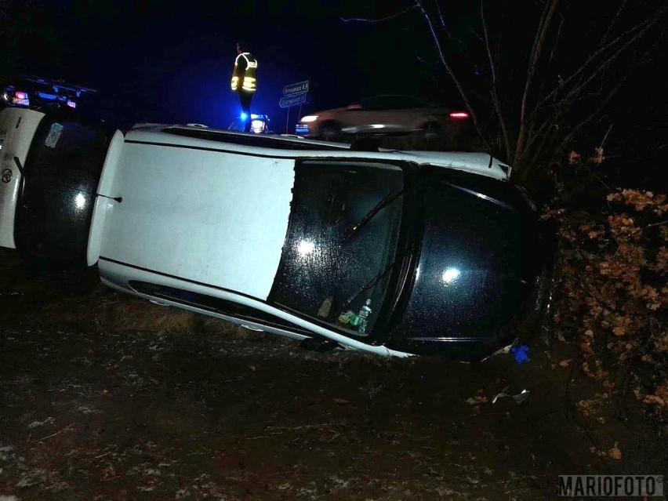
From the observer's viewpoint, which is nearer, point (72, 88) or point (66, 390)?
point (66, 390)

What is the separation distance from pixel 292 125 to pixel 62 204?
10197 millimetres

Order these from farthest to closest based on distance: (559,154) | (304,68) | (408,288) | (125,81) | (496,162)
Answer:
(304,68)
(125,81)
(559,154)
(496,162)
(408,288)

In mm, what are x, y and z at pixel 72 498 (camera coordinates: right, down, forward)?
(-1549, 1467, 2488)

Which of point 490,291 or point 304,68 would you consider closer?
point 490,291

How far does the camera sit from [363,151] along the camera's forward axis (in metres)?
3.33

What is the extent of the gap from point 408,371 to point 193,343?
205cm

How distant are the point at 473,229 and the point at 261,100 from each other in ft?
48.8

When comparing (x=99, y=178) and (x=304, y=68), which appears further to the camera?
(x=304, y=68)

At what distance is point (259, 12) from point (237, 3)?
3.46 ft

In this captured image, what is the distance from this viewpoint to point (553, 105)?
4934 millimetres

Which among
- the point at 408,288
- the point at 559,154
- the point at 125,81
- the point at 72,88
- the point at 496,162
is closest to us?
the point at 408,288

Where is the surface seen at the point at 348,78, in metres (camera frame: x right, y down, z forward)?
(0.65, -7.68, 18.70)

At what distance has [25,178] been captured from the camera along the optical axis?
370 cm

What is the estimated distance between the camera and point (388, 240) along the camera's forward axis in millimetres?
3002

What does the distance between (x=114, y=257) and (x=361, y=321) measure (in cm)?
213

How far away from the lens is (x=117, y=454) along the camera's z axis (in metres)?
2.80

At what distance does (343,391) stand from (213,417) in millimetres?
1014

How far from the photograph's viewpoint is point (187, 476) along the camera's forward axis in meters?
2.66

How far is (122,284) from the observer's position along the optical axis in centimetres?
361

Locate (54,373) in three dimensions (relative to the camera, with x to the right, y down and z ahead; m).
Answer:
(-2.36, 1.04, 3.55)

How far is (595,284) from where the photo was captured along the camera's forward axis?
12.4 ft

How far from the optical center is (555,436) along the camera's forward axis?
2.92 meters
